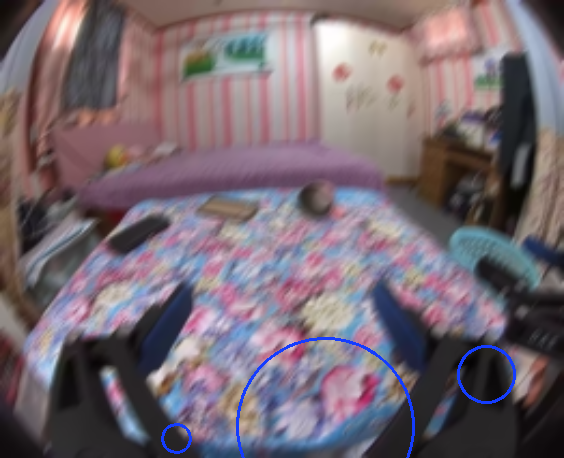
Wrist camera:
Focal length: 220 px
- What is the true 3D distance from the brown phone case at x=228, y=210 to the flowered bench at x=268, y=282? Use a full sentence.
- Taking depth into account, the brown phone case at x=228, y=210 and the flowered bench at x=268, y=282 are 0.267 m apart.
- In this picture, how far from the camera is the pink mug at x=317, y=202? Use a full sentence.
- The distance from the camera to the pink mug at x=317, y=202 is 0.475 m.
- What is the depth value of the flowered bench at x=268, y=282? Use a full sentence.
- The z-distance from the camera to the flowered bench at x=268, y=282 is 0.288 m.
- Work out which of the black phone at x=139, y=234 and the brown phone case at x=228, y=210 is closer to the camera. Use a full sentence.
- From the camera's viewpoint, the closer of the black phone at x=139, y=234 and the brown phone case at x=228, y=210 is the black phone.
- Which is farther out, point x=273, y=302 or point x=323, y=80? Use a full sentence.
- Of point x=273, y=302 and point x=323, y=80, the one with the larger depth is point x=323, y=80.
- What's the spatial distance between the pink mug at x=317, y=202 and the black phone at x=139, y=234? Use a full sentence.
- Taking depth into account, the pink mug at x=317, y=202 and the black phone at x=139, y=234 are 0.393 m apart.
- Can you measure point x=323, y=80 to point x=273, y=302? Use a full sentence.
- As the crow flies, point x=323, y=80 to point x=273, y=302 is 2.544 m.
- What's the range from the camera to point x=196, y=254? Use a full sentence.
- Point x=196, y=254 has a depth from the camera of 0.355 m.
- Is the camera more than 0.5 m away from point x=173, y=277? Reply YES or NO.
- NO.
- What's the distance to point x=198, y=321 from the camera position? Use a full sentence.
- From the lens, point x=198, y=321 is about 0.218 m away.
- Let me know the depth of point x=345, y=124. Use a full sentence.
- The distance between the lens and point x=345, y=124 is 2.286 m.
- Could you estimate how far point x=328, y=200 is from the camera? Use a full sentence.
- The camera depth at point x=328, y=200 is 0.461 m.
